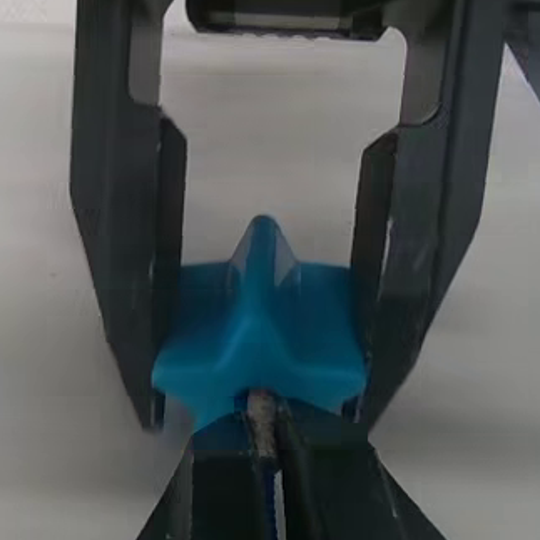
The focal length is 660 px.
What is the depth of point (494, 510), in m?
0.105
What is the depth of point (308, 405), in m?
0.092
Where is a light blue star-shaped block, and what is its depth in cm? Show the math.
Pixel: (264, 318)
Opposite edges: (171, 330), (352, 306)
Apparent size = √((352 - 171)² + (330 - 306)²) = 183 px
True size ≈ 3.0 cm
Distance = focal length · true size / apparent size = 660 · 3.0 / 183 = 10.8 cm
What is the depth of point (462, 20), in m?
0.091
